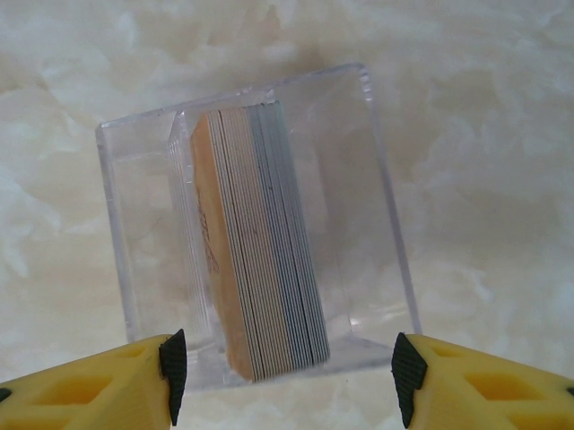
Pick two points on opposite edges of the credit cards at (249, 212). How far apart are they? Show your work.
Real span ~ 8.3 cm
Opposite edges: (228, 108), (282, 374)
Span in the image = sqrt((282 - 228)**2 + (374 - 108)**2) = 271 px
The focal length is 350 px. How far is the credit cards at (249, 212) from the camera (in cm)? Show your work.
Distance = focal length * real span / span in the image = 350 * 8.3 / 271 = 10.7 cm
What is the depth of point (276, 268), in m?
0.11
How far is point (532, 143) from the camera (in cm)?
19.1
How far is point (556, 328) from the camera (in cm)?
18.3
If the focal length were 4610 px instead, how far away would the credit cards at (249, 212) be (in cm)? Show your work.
Distance = focal length * real span / span in the image = 4610 * 8.3 / 271 = 141.2 cm
